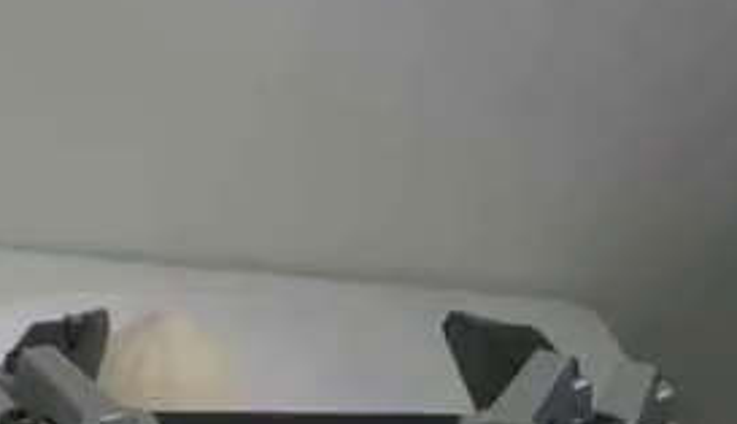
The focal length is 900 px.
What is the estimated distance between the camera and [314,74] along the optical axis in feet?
2.250

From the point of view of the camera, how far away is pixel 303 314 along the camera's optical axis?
64.9cm

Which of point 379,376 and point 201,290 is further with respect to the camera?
point 201,290

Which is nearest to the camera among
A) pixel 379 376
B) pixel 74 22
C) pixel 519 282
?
pixel 379 376

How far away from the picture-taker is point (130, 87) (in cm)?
67.7

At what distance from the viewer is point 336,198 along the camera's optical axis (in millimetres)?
716

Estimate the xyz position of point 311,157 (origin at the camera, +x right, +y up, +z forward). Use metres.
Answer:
(-0.046, 0.043, 0.705)

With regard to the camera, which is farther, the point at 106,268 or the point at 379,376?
the point at 106,268

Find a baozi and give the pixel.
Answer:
(168,357)

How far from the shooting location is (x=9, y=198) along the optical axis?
69.7 cm

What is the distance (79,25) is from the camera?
661mm

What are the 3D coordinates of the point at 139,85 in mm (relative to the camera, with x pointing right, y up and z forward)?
(-180, 98, 677)

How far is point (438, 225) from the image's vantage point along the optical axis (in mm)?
730

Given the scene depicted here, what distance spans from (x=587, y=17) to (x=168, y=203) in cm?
35.2

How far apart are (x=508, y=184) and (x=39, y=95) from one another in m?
0.377

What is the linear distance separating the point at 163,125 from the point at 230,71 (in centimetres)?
6.9

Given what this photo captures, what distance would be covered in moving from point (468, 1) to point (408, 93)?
0.268 ft

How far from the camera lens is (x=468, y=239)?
0.735 meters
